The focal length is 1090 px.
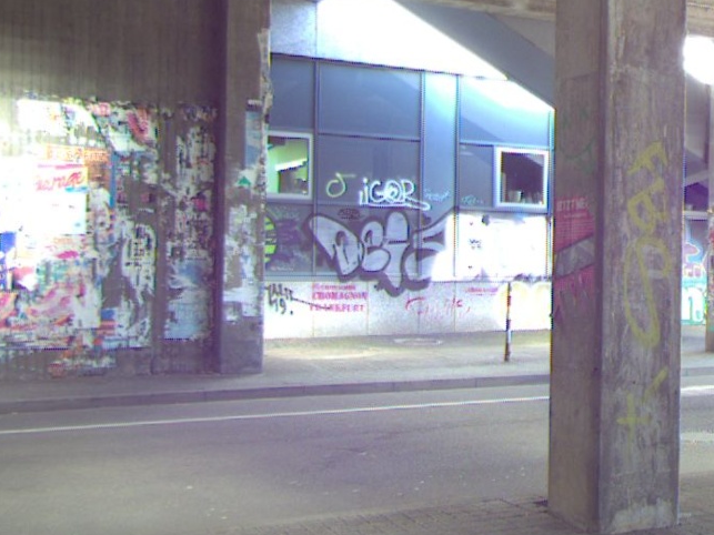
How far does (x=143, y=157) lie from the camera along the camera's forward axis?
12.7m

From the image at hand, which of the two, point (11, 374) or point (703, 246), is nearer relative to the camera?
point (11, 374)

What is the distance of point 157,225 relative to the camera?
1280cm

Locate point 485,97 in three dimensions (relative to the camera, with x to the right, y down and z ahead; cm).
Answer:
(210, -268, 1784)

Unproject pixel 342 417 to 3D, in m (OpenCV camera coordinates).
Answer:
(-0.09, 1.23, 9.60)

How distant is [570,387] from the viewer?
5210mm

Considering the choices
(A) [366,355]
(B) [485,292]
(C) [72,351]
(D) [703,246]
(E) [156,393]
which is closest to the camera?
(E) [156,393]

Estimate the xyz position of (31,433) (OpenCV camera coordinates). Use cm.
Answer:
(-239, 121, 911)

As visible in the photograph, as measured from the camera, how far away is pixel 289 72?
16856 mm

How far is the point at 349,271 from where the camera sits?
17.3 meters

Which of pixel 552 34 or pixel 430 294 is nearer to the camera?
pixel 552 34

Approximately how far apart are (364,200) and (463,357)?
4.21m

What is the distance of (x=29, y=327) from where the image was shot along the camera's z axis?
12.4 metres

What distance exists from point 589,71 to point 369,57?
40.4ft

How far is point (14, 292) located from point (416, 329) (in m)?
6.49

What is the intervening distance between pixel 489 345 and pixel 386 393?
4.03 m

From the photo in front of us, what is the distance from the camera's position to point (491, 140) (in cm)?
1789

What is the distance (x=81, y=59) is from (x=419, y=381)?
4.87 meters

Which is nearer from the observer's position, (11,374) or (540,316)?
(540,316)

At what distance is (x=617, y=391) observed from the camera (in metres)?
5.14

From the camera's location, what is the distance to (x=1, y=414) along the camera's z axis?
33.6ft

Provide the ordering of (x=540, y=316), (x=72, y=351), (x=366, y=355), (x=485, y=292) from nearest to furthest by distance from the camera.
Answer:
1. (x=540, y=316)
2. (x=72, y=351)
3. (x=366, y=355)
4. (x=485, y=292)

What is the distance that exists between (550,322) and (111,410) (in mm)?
5933
